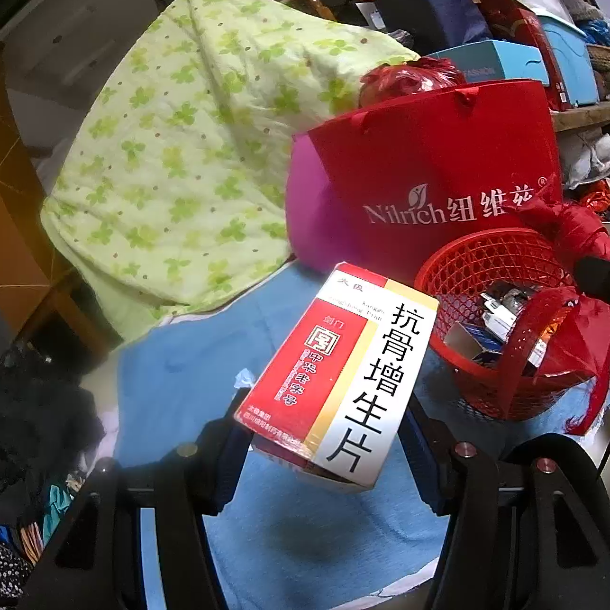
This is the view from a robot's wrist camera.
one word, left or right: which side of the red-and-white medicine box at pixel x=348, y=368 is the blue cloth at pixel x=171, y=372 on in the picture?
Left

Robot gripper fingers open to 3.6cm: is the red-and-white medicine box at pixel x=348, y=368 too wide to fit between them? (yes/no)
Yes

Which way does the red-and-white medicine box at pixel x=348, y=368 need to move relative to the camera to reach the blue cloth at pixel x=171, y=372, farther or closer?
Farther

